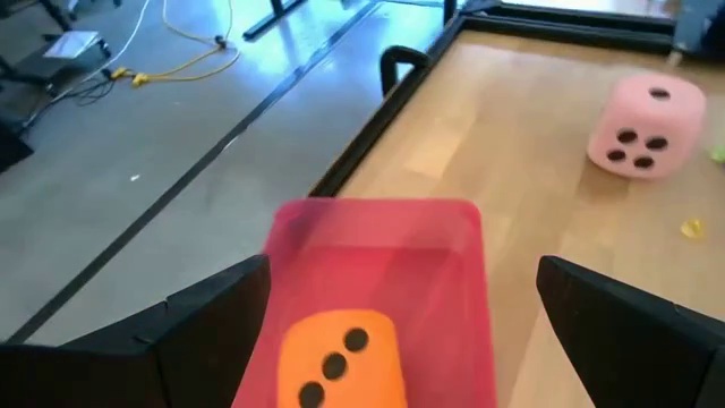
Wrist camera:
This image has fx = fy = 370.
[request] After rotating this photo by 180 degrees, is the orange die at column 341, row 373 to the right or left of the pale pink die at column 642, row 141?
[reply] Right
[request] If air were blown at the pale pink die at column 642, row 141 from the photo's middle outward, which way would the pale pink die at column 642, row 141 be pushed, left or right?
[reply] Right
